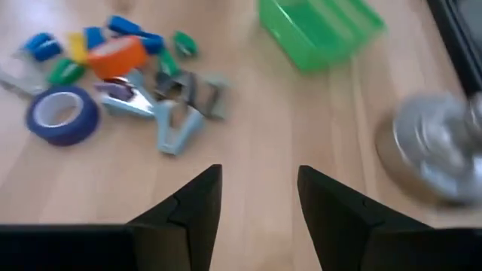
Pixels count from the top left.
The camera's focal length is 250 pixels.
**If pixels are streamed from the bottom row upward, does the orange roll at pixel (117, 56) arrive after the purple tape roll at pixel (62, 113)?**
yes

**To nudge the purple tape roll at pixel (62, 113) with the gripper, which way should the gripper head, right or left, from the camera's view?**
left

